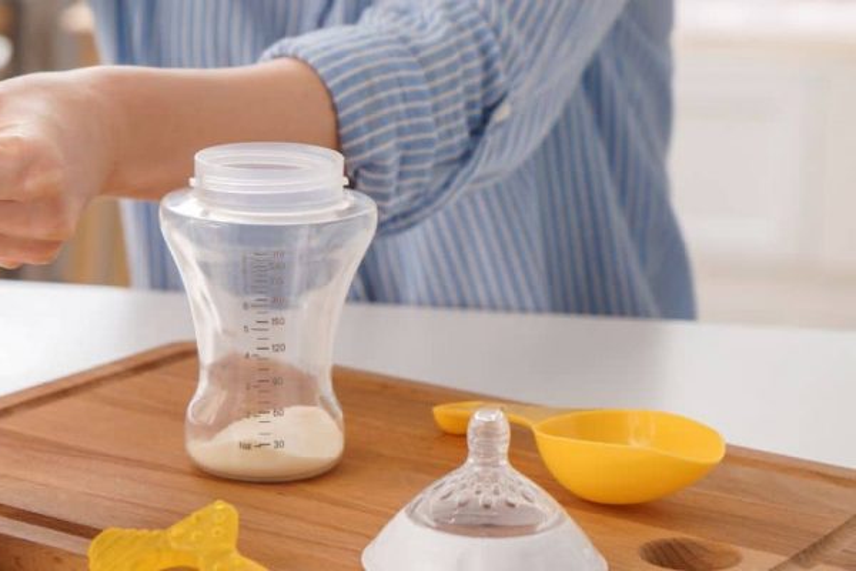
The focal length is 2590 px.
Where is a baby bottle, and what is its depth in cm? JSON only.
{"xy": [267, 303], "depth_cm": 114.2}
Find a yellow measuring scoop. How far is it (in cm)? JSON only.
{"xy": [608, 447], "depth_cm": 109.2}
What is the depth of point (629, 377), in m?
1.356
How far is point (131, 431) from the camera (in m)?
1.203
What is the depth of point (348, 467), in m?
1.158
